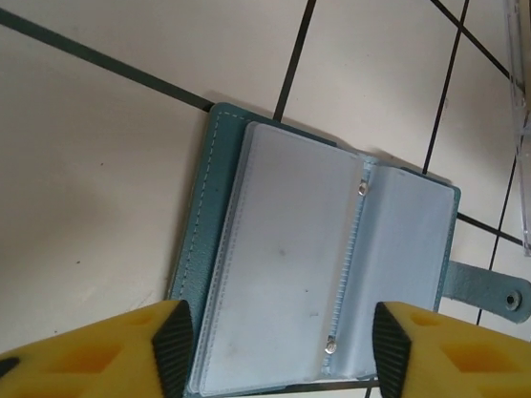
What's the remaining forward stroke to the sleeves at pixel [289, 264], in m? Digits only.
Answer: 0.044
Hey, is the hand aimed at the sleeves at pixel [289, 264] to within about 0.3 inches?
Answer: nope
